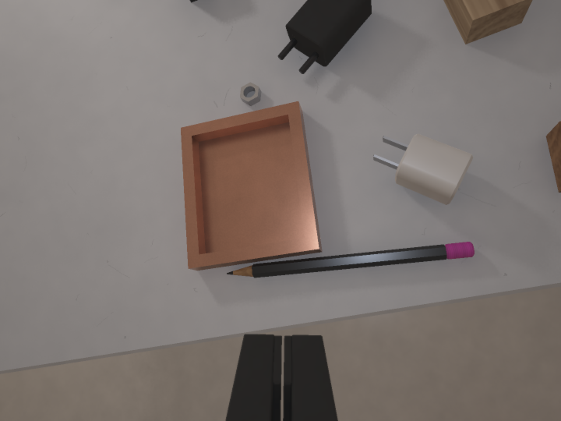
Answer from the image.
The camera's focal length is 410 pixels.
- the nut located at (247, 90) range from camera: 286mm
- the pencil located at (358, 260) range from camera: 237mm
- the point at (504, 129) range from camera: 242mm
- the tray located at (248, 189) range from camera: 269mm
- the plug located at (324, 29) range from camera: 258mm
